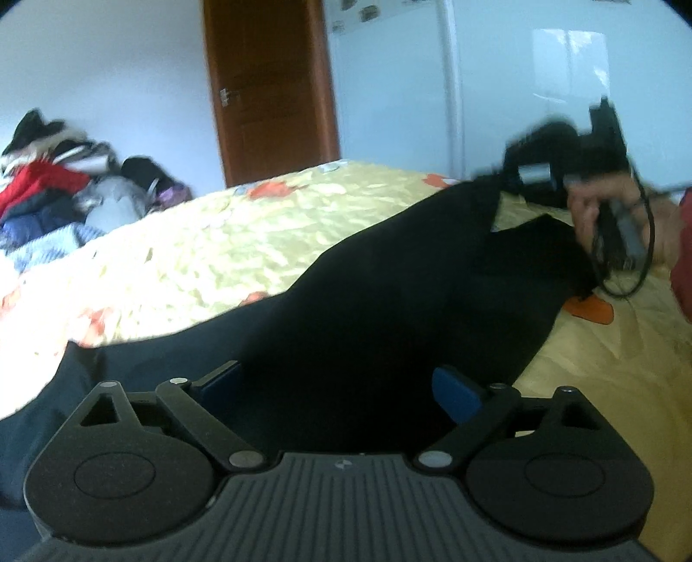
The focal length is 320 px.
How far is the yellow floral bedspread @ [216, 242] from me, looking through this camera (m)?
Answer: approximately 0.41 meters
Report the depth value at the spot at pixel [198, 164]. I need it in m.
Answer: approximately 2.11 meters
Determine whether the spot at pixel [444, 50] is positioned at a distance of less than 0.5 meters from the camera.
Answer: no
I'd like to know which is nearer the camera: the spot at pixel [160, 224] or the spot at pixel [294, 170].
Answer: the spot at pixel [160, 224]
